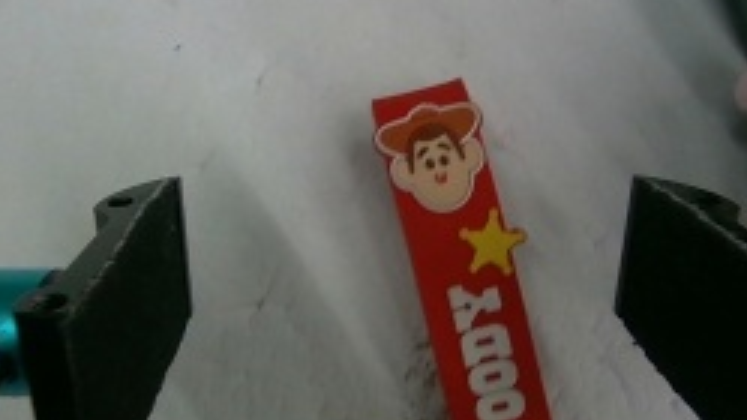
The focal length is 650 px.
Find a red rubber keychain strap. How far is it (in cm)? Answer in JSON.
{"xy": [460, 238], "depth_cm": 10.4}
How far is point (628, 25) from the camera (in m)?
0.126
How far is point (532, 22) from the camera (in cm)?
12.6
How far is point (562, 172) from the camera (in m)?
0.120
